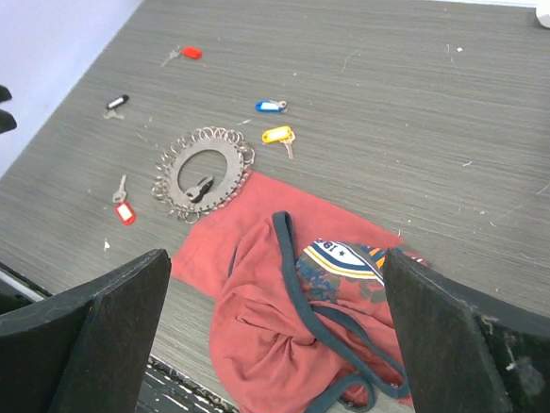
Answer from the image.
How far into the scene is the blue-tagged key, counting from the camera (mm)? 609 mm.
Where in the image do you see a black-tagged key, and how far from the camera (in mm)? (115, 103), 715 mm
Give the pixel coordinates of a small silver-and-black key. (202, 186)
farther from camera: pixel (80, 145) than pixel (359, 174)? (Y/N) Y.
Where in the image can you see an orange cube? No orange cube visible.
